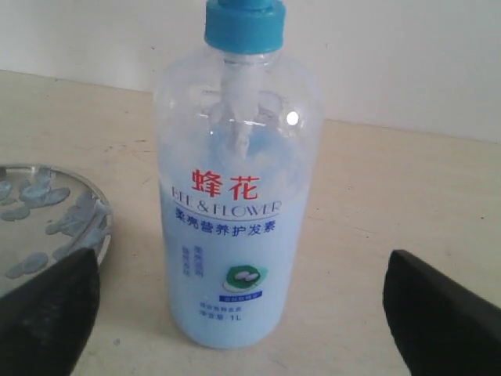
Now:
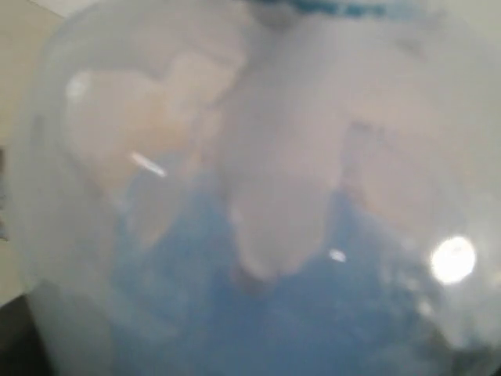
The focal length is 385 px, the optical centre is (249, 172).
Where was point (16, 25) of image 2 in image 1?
out of view
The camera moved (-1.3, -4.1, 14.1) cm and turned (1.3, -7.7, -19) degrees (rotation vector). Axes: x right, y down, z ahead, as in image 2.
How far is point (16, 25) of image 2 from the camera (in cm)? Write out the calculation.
Same point in image 1: out of view, so can't triangulate
Depth by eye: about 43.9 cm
